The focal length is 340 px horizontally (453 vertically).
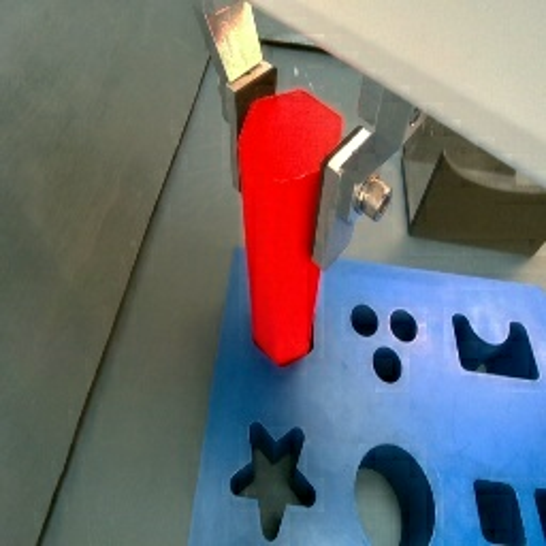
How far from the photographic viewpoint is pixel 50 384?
22.3 cm

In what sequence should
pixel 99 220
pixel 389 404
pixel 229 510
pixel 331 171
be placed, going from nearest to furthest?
pixel 331 171 → pixel 229 510 → pixel 389 404 → pixel 99 220

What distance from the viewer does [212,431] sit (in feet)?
0.632

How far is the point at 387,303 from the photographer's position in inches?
9.17

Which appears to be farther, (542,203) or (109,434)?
(542,203)

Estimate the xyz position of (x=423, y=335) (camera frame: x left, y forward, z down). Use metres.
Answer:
(-0.104, 0.221, 0.030)

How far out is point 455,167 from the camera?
10.63 inches

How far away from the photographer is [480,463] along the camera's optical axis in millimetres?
188

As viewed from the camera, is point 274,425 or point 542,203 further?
point 542,203

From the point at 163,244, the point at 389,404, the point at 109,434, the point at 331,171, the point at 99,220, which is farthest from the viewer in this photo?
the point at 163,244

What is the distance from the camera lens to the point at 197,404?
9.76 inches

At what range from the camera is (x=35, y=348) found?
0.220 m

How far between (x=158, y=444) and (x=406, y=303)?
7.46 inches

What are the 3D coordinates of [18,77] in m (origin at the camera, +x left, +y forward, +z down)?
(0.183, 0.244, -0.109)

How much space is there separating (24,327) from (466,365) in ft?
1.021

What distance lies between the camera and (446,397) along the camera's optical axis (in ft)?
0.662

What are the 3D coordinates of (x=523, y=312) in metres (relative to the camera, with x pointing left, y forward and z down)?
(-0.183, 0.236, 0.020)

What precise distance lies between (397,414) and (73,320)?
0.744 ft

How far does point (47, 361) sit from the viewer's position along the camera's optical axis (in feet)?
0.738

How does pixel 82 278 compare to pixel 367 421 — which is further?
pixel 82 278

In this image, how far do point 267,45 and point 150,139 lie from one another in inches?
8.76

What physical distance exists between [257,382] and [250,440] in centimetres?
2.8

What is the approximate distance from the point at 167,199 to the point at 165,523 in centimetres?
21.8
